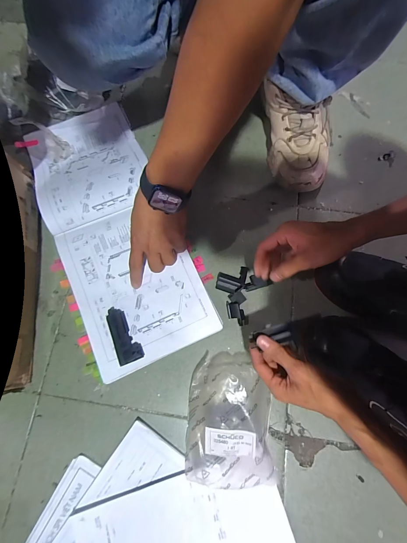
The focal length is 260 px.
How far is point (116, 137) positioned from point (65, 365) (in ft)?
1.430

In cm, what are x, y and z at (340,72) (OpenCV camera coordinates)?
(20.7, -30.0, 39.4)

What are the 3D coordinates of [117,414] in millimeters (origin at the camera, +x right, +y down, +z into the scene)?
(-134, 222, 407)

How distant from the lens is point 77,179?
1.542 feet

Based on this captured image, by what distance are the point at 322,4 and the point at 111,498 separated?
0.670 metres

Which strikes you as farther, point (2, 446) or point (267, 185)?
point (267, 185)

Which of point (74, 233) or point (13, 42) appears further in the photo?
point (13, 42)

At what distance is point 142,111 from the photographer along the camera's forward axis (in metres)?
0.548

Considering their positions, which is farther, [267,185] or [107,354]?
[267,185]

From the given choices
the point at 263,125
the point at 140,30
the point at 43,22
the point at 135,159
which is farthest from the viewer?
the point at 263,125

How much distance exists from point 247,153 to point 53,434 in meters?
0.600

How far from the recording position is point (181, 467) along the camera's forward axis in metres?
0.385

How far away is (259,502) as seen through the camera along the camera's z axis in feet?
1.241

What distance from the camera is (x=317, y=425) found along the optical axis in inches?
16.07

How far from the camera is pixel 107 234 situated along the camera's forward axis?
0.461 metres

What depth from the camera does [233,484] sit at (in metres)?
0.352

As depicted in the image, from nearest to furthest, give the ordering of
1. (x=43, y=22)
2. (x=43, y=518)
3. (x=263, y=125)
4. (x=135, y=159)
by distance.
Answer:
(x=43, y=22) < (x=43, y=518) < (x=135, y=159) < (x=263, y=125)

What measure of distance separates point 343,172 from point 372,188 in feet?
0.207

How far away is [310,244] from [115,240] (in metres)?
0.319

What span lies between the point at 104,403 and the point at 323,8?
0.588 m

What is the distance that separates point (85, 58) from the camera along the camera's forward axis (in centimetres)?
31.6

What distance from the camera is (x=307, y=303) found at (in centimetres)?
45.9

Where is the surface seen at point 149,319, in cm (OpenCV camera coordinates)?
(-9.0, 7.9, 43.4)
